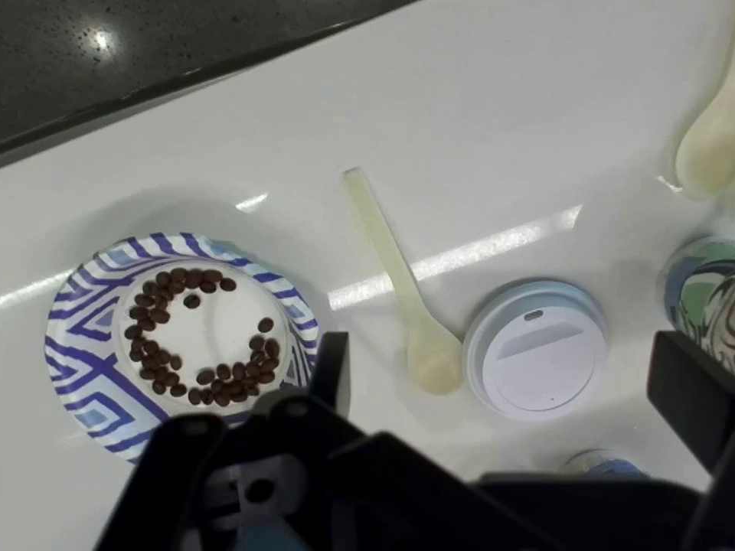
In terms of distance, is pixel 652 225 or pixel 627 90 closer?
pixel 627 90

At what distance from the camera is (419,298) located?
330 mm

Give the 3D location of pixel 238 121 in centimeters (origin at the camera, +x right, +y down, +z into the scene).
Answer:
(-6.9, -8.2, 30.5)

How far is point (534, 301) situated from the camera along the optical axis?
317 millimetres

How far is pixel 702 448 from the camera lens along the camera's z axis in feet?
0.421

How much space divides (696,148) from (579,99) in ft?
0.224

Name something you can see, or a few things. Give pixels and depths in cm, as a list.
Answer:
- loose lid (540, 360): 32.4 cm

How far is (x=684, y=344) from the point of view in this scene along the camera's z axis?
0.139m

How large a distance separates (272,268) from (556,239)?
0.167 m

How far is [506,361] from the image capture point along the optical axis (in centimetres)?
32.2

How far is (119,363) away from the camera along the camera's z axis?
346mm

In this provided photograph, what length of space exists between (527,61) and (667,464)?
285mm

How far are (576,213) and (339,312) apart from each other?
150 mm

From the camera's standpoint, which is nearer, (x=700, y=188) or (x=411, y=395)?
(x=700, y=188)

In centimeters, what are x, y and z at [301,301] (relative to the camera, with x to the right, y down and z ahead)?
(-3.5, 1.4, 30.0)

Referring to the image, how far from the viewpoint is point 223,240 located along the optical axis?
32.7 cm

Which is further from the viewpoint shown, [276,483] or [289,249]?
[289,249]

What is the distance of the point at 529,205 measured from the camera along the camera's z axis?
0.315 meters
